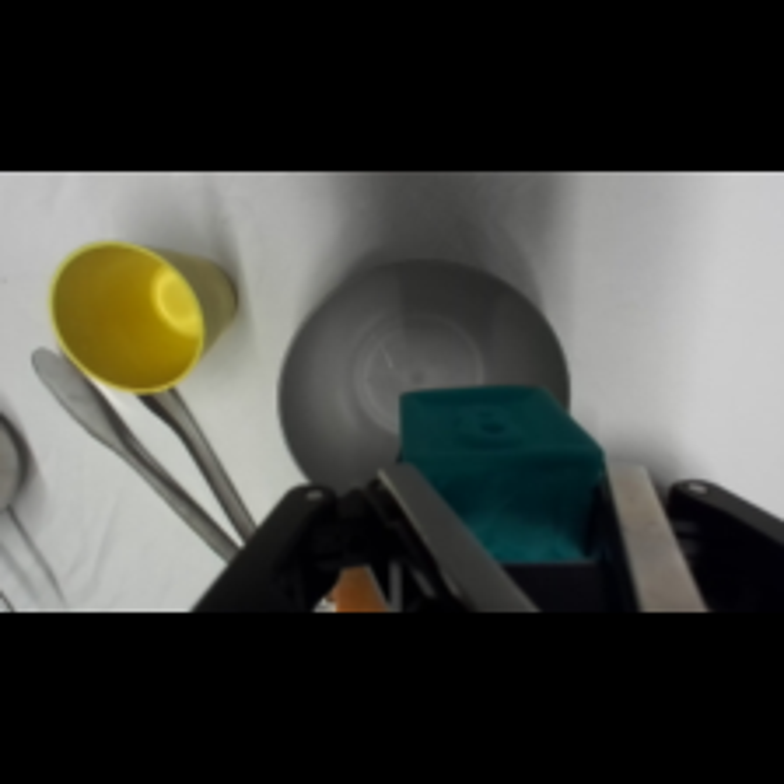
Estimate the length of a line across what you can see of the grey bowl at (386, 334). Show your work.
Actual size ≈ 16.1 cm
Edge pixels: (280, 411), (537, 311)
Size in the image = √((537 − 280)² + (411 − 311)²) = 276 px
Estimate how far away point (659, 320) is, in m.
0.293
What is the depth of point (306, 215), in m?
0.273
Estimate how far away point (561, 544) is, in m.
0.119
